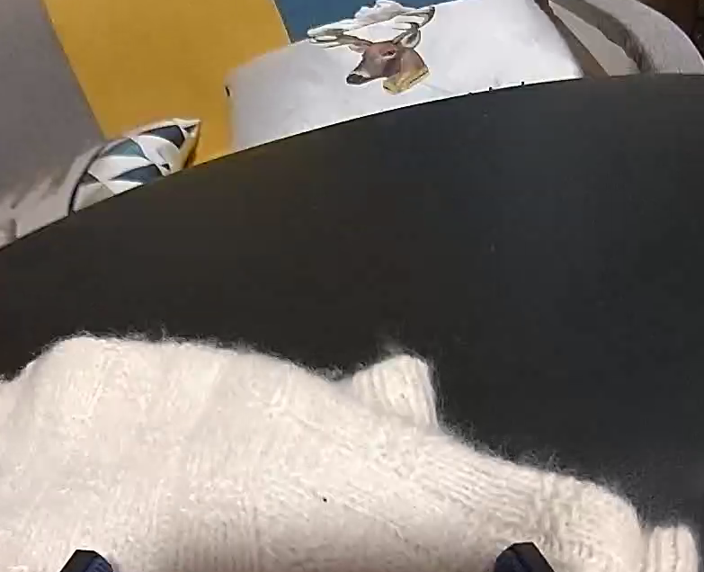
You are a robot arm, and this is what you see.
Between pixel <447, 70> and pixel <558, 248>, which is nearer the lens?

pixel <558, 248>

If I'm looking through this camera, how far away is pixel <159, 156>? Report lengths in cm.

around 81.7 centimeters

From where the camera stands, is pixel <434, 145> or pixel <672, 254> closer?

pixel <672, 254>

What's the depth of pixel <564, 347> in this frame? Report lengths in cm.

around 18.2 centimeters

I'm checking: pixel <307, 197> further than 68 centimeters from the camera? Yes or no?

no

